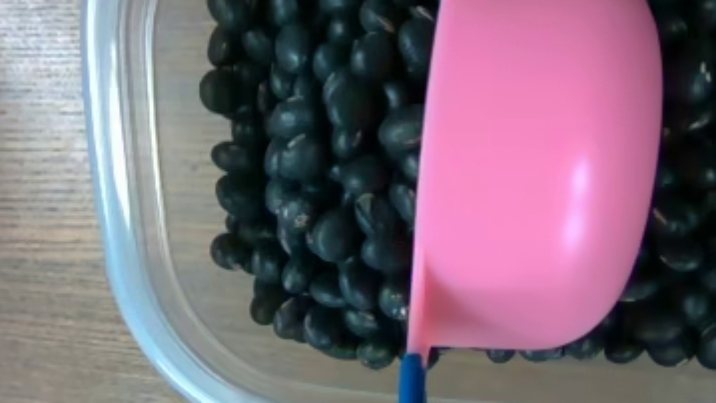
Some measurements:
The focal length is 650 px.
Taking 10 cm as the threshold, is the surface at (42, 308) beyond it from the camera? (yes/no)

yes

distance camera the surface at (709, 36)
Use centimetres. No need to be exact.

12 cm

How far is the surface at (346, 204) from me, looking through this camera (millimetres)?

131 mm

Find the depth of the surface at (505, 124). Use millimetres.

93 mm

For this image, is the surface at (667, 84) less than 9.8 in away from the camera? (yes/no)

yes

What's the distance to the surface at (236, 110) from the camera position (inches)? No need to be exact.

6 in

